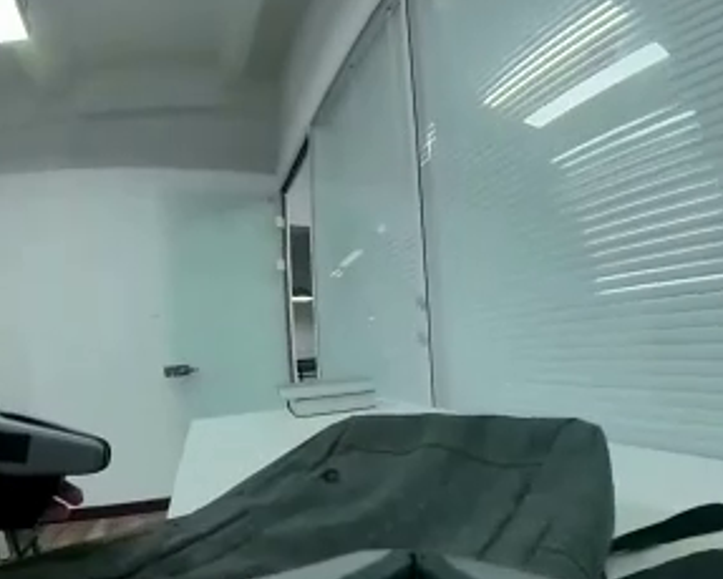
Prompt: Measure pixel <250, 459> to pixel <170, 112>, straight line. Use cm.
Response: I get 317.9 cm.

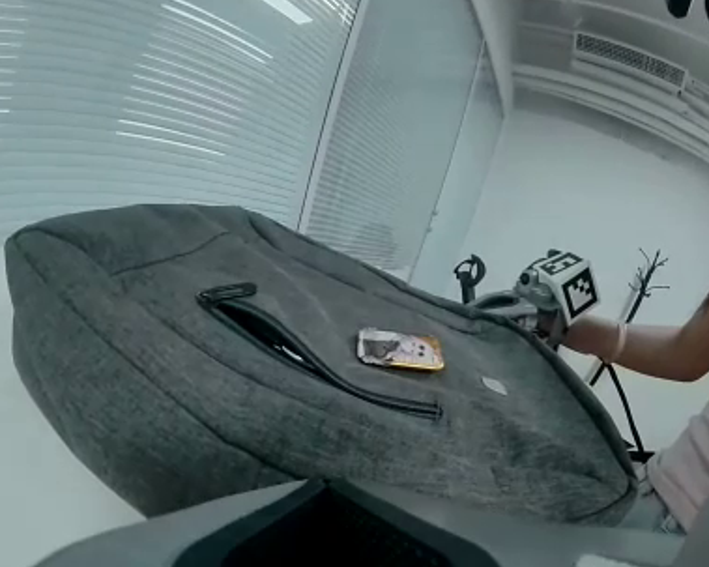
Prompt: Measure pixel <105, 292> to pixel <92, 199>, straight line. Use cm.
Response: I get 45.5 cm.

